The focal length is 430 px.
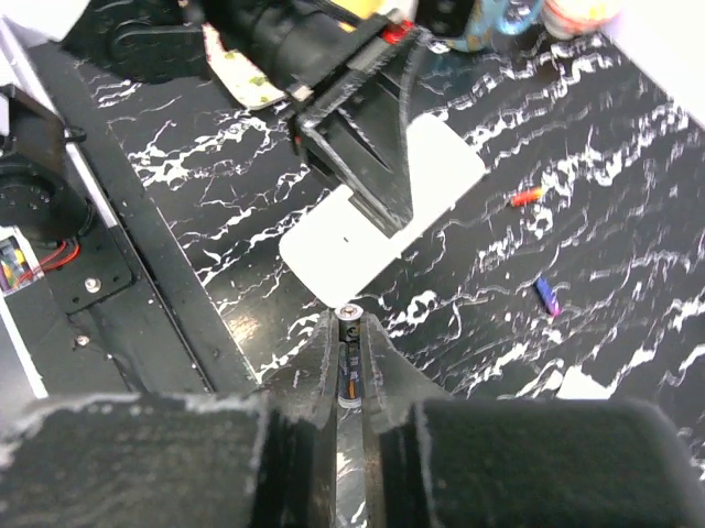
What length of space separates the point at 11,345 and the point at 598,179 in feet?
2.244

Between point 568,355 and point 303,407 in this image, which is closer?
point 303,407

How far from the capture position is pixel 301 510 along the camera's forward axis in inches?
2.52

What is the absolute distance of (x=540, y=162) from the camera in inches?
21.91

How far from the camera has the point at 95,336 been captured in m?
0.409

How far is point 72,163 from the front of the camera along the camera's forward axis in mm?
474

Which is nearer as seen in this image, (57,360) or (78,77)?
(57,360)

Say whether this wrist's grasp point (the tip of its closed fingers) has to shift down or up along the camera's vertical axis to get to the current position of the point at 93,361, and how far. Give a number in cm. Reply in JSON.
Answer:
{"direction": "down", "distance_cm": 6.8}

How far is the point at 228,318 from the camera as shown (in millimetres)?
435

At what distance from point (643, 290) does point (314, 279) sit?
0.443m

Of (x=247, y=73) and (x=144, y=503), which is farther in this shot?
(x=247, y=73)

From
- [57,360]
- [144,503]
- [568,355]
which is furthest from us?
[568,355]

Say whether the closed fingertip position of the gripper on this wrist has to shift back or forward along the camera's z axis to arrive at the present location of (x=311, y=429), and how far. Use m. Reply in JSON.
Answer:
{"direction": "back", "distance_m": 0.087}

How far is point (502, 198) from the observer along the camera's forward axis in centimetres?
52.8

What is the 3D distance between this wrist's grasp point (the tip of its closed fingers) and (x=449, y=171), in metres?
0.152

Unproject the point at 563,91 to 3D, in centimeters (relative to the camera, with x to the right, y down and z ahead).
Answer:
(29.4, -25.2, 60.8)

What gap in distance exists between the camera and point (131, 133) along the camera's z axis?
0.499 metres

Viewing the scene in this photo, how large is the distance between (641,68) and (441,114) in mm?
347

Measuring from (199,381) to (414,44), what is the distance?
0.339 meters

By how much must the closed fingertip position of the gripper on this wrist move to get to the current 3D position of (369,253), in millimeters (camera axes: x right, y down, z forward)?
(9, -28, 105)

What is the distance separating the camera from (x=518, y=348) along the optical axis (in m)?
0.460

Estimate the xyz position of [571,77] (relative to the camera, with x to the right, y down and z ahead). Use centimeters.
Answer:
(31.2, -27.9, 62.1)

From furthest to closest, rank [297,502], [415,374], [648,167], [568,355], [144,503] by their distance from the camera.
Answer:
[648,167] > [568,355] > [415,374] > [297,502] > [144,503]

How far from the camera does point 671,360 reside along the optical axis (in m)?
0.475

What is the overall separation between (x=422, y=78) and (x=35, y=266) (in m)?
0.510

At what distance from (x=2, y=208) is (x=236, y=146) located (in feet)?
0.783

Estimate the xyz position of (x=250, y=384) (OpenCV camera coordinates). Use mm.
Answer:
(-103, 113, 419)
